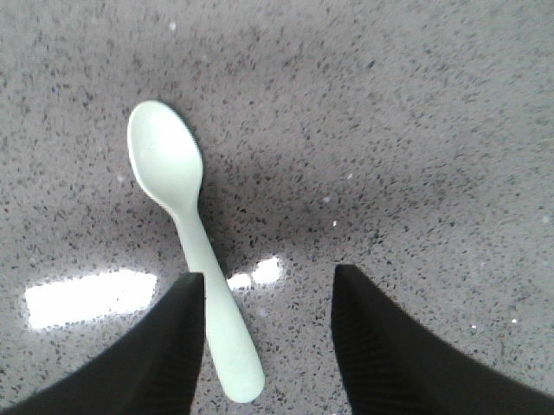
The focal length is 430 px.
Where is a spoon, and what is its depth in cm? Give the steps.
Pixel: (164, 153)
Endpoints: (142, 103), (261, 390)
Span in the image = sqrt((261 - 142)^2 + (390 - 103)^2) = 311 px
True span ≈ 16.0 cm
Depth = focal length * true span / span in the image = 430 * 16.0 / 311 = 22.1 cm
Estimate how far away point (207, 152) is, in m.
0.229
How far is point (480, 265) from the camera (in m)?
0.251
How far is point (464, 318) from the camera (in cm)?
24.9
